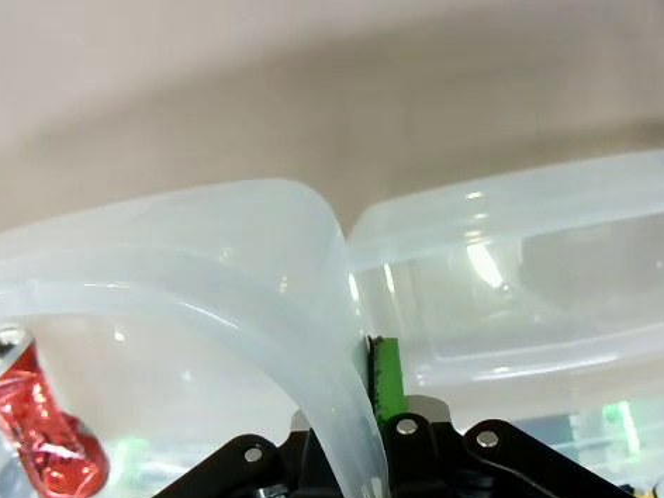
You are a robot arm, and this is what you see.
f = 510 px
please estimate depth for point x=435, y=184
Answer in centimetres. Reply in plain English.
Along the camera's viewing axis, point x=435, y=184 is 30.4 cm out.
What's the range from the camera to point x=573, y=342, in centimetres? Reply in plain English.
The depth of point x=573, y=342 is 34.9 cm.
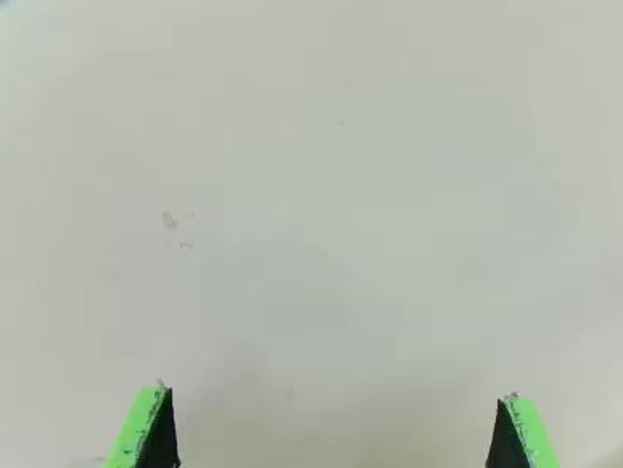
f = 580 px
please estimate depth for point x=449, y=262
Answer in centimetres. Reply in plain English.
Along the camera's viewing axis, point x=449, y=262 is 23.5 cm out.
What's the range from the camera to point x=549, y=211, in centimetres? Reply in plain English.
The depth of point x=549, y=211 is 23.2 cm.
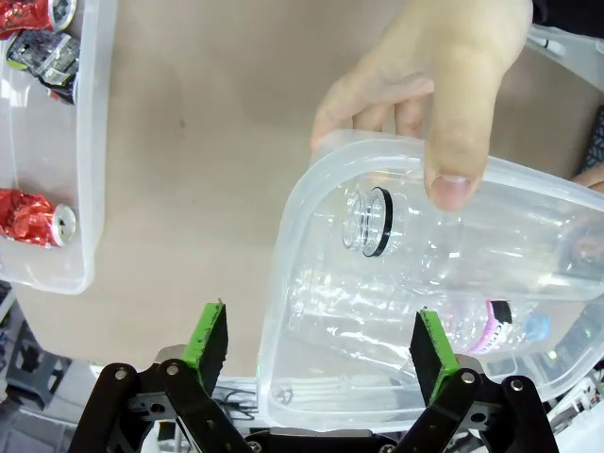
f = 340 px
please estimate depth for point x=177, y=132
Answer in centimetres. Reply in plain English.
Along the camera's viewing axis, point x=177, y=132 is 33.4 cm out.
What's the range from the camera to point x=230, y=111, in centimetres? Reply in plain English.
The depth of point x=230, y=111 is 33.0 cm.
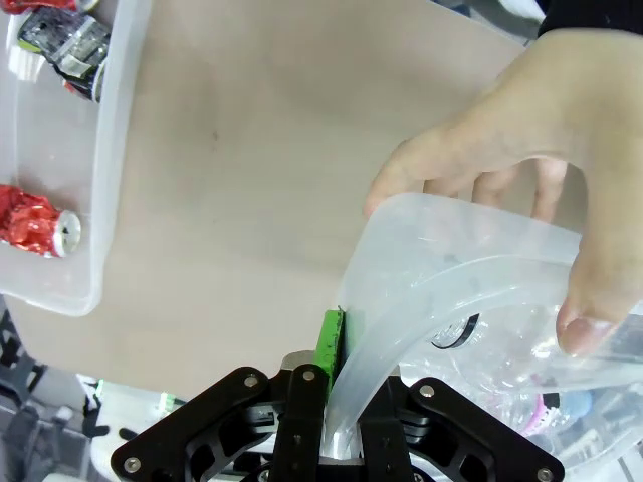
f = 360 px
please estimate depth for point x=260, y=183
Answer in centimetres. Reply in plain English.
Along the camera's viewing axis, point x=260, y=183 is 34.3 cm out.
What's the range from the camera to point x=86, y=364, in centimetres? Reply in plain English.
The depth of point x=86, y=364 is 47.4 cm.
